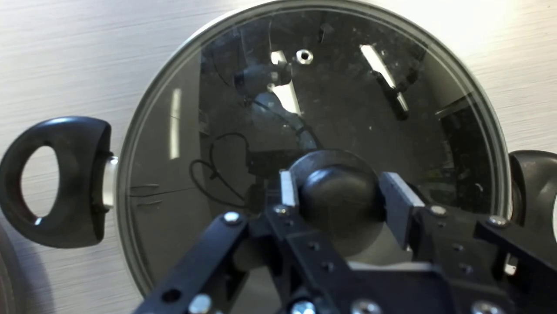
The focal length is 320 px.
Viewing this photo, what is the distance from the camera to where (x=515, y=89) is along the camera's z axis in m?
0.338

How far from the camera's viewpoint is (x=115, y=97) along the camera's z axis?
294 mm

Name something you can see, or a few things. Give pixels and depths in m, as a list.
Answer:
- lid [348, 109]: 0.207 m

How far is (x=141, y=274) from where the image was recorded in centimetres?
20.1

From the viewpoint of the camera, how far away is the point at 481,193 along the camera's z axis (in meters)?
0.207

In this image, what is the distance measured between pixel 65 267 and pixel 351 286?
0.307 metres

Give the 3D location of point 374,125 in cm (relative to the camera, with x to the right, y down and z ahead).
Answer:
(6.2, -2.1, 20.9)

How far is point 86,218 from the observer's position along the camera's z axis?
20.0 cm

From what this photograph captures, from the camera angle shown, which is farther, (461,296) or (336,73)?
(336,73)

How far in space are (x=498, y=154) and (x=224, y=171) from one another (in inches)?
6.89

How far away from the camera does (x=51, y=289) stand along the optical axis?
28.8 centimetres

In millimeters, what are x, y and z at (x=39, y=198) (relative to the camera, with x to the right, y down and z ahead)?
(-217, 36, 289)

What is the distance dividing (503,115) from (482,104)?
17.0cm

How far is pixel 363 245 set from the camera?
0.159 metres

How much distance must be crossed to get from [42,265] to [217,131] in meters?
0.223

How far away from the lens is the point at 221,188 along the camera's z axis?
207mm

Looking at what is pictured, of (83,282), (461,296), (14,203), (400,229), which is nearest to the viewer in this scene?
(461,296)

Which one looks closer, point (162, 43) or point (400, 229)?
point (400, 229)
